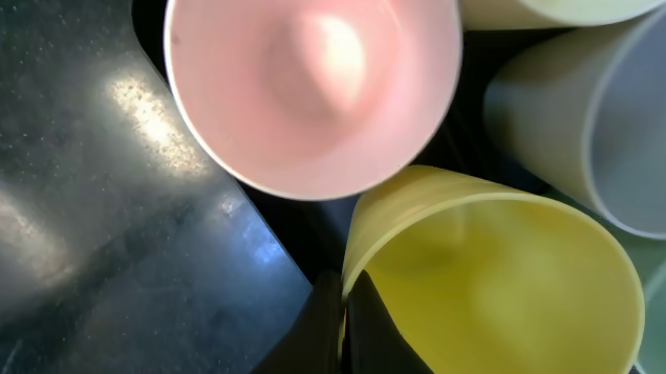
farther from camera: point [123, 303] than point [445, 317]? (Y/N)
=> Y
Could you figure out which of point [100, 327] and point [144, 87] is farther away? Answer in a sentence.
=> Point [100, 327] is more distant.
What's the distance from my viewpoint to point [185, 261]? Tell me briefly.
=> Roughly 188 mm.
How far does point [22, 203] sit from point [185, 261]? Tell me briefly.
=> Close to 85 mm.
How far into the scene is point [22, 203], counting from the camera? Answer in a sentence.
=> It's about 170 mm away.
